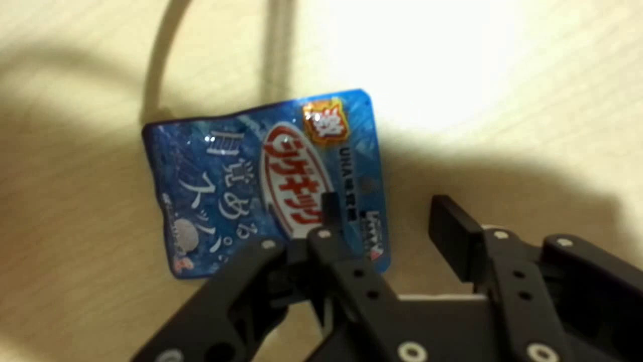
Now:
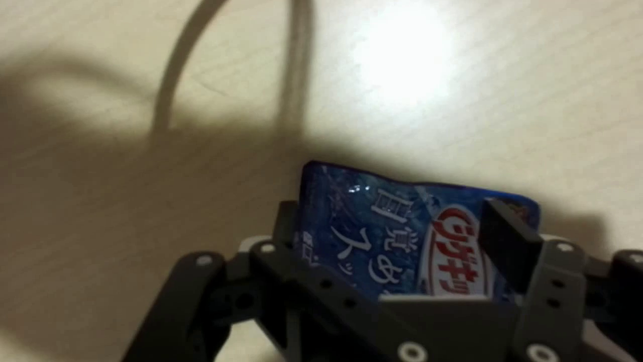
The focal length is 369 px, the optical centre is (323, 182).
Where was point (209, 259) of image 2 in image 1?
on the gripper
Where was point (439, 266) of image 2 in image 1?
moved
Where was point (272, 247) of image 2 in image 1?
on the gripper
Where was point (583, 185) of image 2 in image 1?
out of view
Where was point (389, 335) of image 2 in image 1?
on the gripper
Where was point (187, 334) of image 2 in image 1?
on the gripper
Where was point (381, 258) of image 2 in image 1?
moved
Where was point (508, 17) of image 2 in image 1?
out of view
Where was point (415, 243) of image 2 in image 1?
moved
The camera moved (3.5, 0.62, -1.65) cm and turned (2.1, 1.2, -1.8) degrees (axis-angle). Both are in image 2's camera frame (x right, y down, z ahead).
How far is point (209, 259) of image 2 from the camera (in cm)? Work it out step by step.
In image 1: it moves with the camera, so can't triangulate
Estimated depth ≈ 11.1 cm
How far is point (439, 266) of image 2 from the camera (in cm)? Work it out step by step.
In image 1: it moved, so can't triangulate
Estimated depth ≈ 17.6 cm
